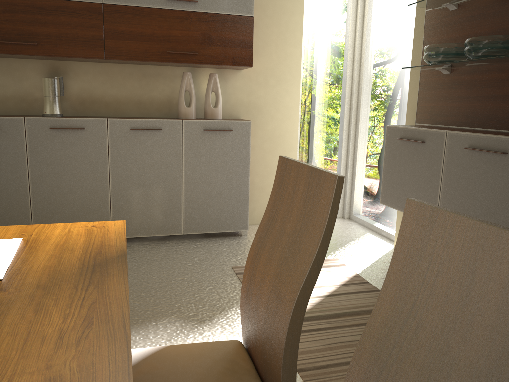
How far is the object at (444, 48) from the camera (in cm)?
276.2
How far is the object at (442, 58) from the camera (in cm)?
277.0
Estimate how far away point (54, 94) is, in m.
3.344
